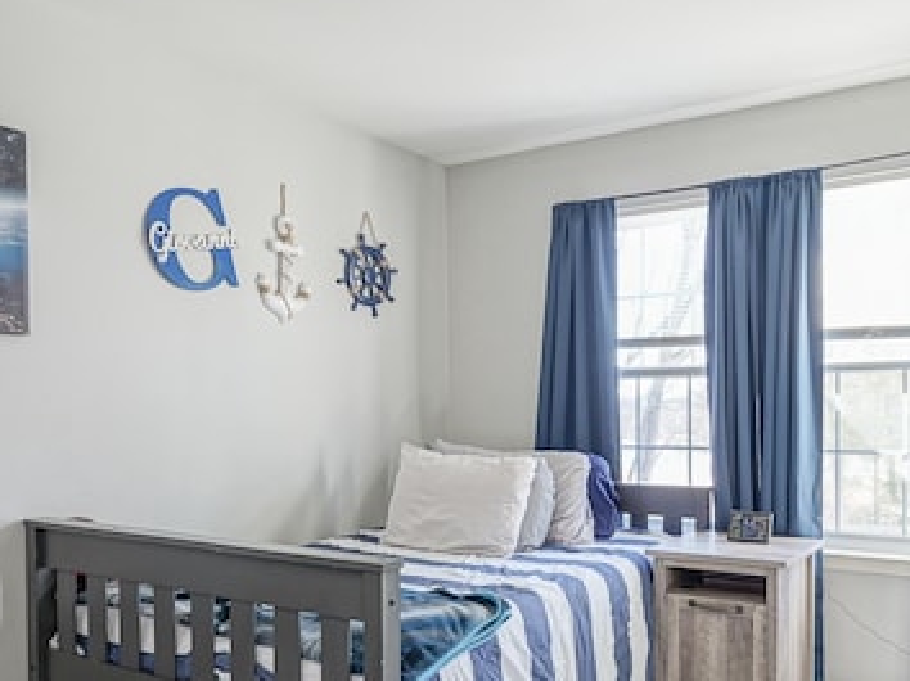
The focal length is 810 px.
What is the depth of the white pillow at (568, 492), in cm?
331.4
